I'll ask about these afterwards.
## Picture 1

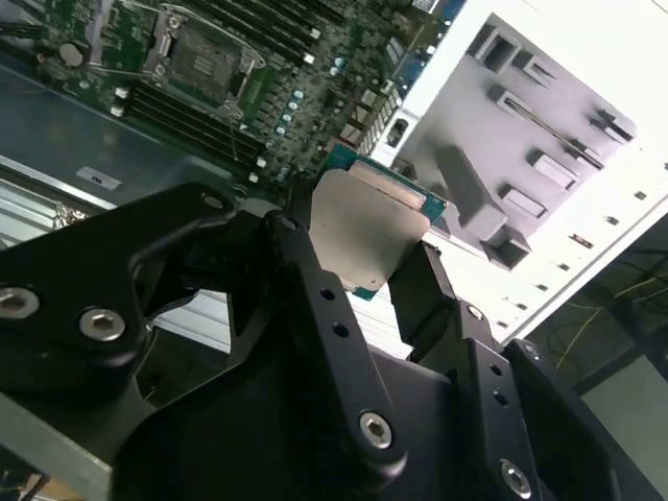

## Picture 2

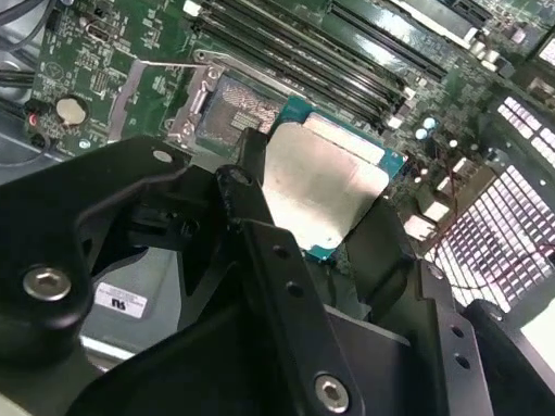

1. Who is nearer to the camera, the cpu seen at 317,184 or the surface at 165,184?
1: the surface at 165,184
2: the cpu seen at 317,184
1
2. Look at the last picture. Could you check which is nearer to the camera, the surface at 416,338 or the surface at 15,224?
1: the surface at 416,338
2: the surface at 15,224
2
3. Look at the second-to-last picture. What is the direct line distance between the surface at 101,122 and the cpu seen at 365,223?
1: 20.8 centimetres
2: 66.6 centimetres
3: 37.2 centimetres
3
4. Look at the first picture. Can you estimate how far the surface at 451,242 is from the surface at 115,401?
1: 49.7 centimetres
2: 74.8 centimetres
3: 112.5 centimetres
1
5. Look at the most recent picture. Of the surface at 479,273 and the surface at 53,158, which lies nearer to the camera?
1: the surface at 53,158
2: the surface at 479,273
2
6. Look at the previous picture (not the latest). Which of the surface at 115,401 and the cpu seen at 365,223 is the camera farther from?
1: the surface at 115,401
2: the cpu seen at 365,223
2
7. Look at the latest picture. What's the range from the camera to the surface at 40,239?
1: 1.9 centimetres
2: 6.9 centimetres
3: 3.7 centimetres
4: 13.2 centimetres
2
